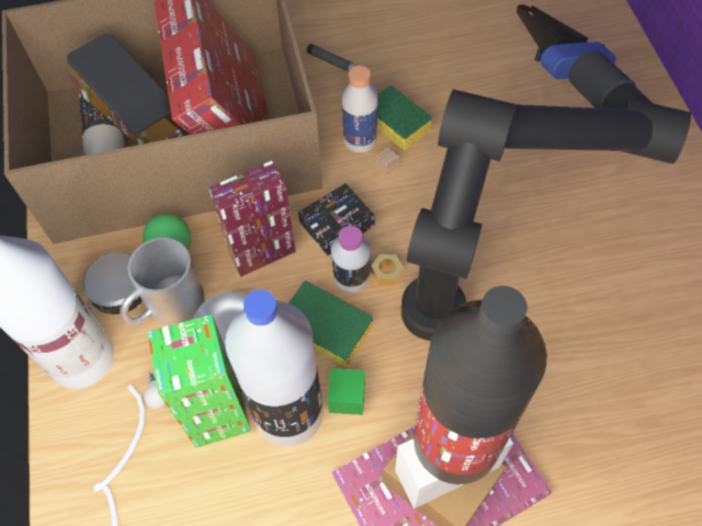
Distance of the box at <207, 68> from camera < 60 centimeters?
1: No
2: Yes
1
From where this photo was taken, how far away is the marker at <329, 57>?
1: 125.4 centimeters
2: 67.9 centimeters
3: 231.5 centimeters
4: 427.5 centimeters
1
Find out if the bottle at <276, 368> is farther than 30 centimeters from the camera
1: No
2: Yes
2
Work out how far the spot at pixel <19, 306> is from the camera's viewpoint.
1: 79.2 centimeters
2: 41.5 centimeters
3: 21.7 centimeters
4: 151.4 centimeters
1
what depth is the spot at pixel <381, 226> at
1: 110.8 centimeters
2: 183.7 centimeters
1
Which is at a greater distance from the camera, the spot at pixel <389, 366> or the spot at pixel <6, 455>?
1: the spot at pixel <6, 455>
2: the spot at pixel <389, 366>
1
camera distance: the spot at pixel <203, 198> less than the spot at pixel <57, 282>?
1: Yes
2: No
2
